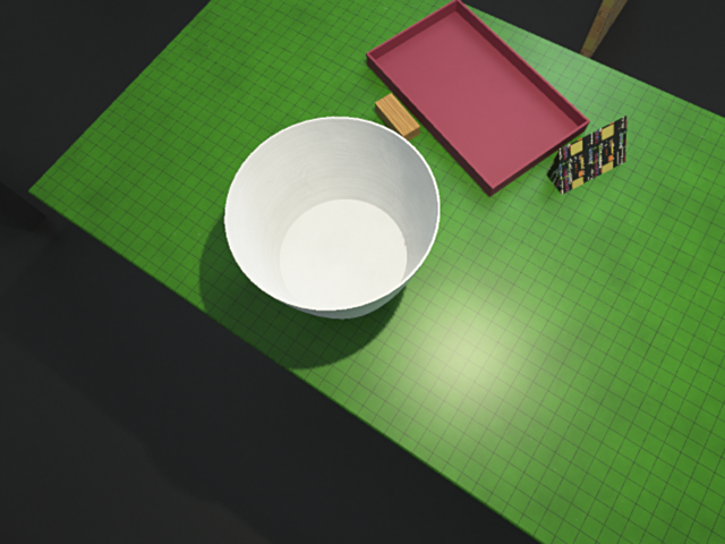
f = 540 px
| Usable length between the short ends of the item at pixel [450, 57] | 0.297 m |
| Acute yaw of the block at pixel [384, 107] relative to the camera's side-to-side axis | 56° |
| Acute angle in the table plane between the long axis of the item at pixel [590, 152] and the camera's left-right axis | 28° |
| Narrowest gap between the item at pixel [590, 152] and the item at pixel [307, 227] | 0.208 m |
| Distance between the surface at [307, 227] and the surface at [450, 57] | 0.368 m |
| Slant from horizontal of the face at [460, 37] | 0° |
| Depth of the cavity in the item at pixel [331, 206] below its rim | 0.147 m |
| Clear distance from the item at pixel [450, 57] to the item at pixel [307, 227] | 0.123 m |
